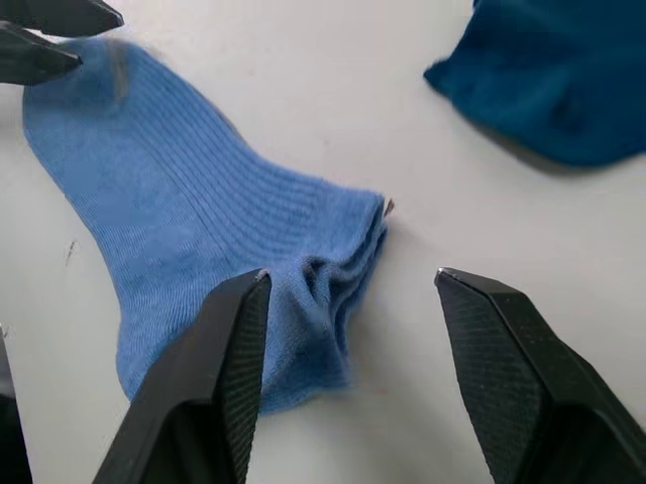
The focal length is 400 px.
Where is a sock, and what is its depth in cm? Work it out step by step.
Location: (185, 211)
Edge pixels: (117, 349), (244, 142)
Span in the image = sqrt((244 - 117)**2 + (349 - 142)**2) = 243 px
Physical span ~ 9.4 cm
Distance = focal length * physical span / span in the image = 400 * 9.4 / 243 = 15.5 cm
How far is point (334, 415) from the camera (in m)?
0.12
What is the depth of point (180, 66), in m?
0.22
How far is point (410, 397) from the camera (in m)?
0.11
